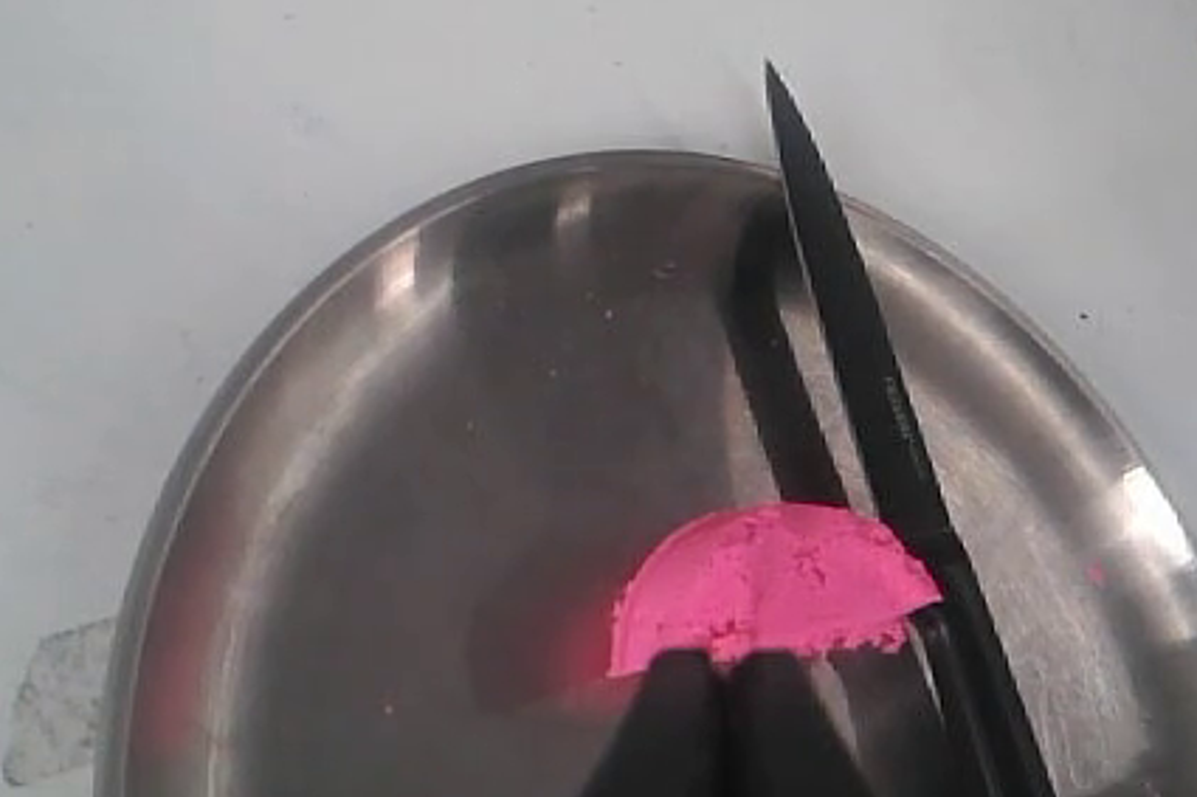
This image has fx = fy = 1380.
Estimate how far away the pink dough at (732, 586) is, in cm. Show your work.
Actual size ≈ 6.0 cm
Opposite edges: (622, 597), (922, 568)
Apparent size = √((922 - 622)² + (597 - 568)²) = 301 px
Distance = focal length × actual size / apparent size = 1380 × 6.0 / 301 = 27.5 cm
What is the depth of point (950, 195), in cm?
37.6
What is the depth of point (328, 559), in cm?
24.2
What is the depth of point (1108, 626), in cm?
33.3
